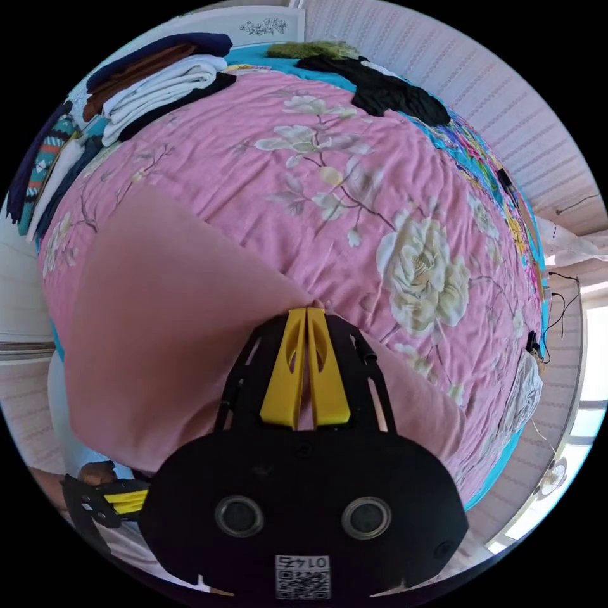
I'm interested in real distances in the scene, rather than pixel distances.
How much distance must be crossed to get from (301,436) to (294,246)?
0.191 m

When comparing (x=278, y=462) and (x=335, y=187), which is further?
(x=335, y=187)

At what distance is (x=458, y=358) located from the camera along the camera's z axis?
0.217 metres

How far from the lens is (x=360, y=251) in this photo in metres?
0.218

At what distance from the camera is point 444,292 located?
8.94 inches

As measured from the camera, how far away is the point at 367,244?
220mm

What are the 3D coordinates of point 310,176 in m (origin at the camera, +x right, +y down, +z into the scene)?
(0.006, -0.191, 0.212)

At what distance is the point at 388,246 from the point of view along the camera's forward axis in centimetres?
22.4

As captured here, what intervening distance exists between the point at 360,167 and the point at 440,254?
19.2 centimetres

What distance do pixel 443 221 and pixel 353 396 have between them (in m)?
0.345

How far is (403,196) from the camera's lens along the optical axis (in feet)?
0.752

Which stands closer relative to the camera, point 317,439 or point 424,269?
point 317,439

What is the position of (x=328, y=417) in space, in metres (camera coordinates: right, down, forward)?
(0.008, 0.040, 0.059)

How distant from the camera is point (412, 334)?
0.210 m

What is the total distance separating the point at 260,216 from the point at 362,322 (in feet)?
0.579

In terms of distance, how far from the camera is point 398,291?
220 millimetres

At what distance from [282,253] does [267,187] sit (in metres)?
0.099

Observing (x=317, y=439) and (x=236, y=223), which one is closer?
(x=317, y=439)

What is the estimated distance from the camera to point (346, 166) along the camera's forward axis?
22.2 cm

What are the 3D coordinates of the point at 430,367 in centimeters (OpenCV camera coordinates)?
(17.8, 8.1, 20.8)

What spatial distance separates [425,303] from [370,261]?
0.102 metres
